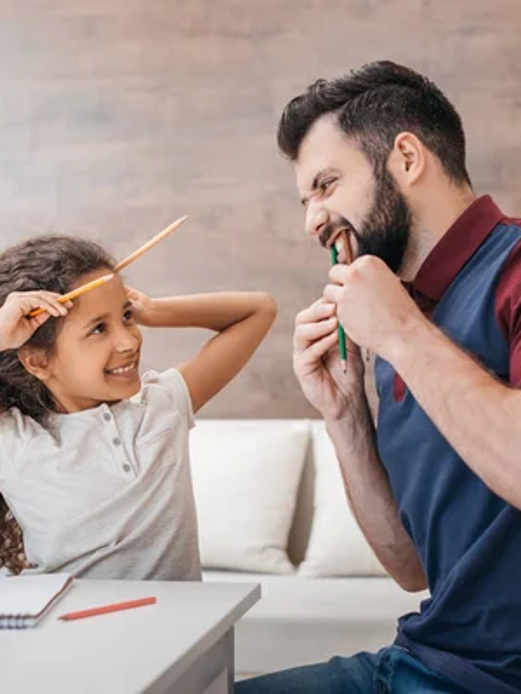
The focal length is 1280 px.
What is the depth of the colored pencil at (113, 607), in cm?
147.5
